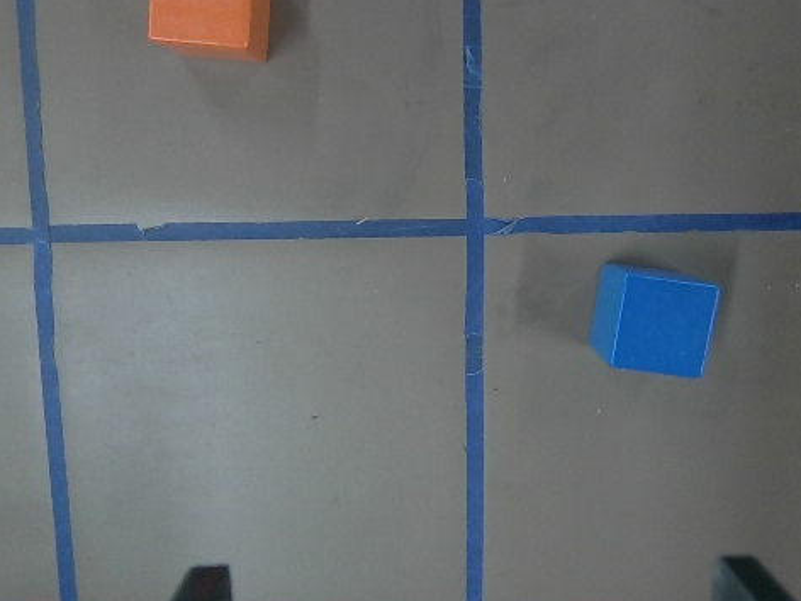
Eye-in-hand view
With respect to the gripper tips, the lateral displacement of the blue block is 10.9 cm right.
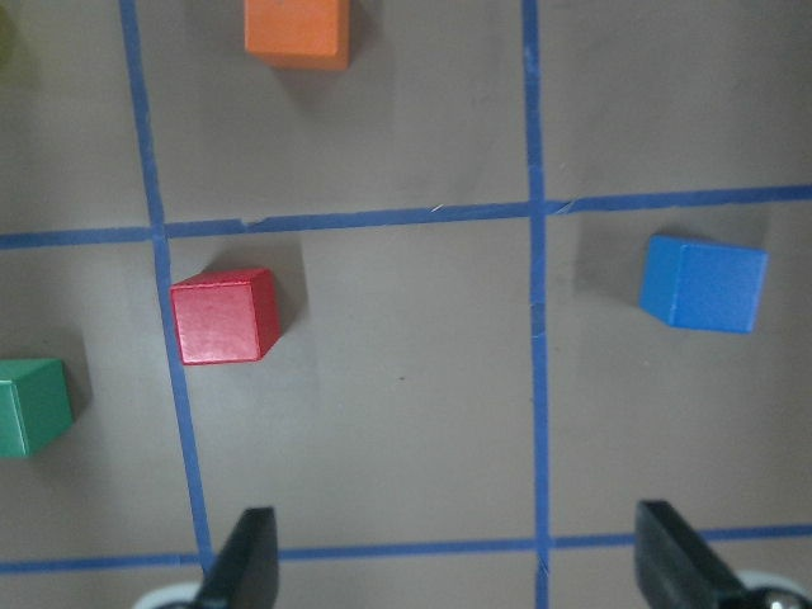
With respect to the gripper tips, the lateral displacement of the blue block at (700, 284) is 15.3 cm right.
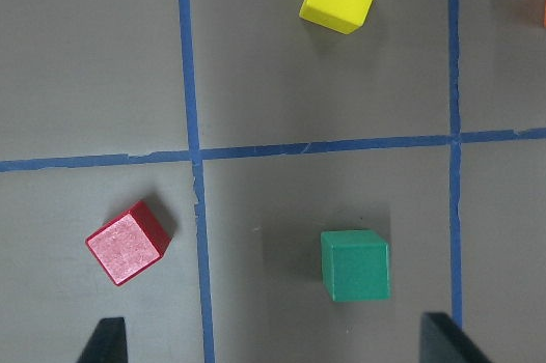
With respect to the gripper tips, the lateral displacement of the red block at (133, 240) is 9.7 cm left.
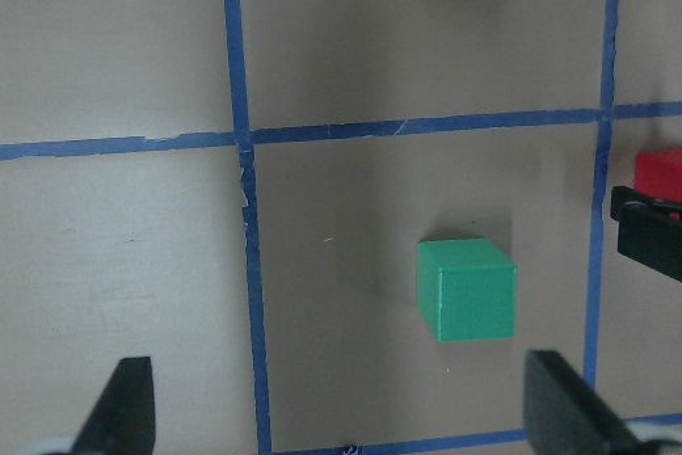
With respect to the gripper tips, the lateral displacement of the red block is 22.6 cm right.
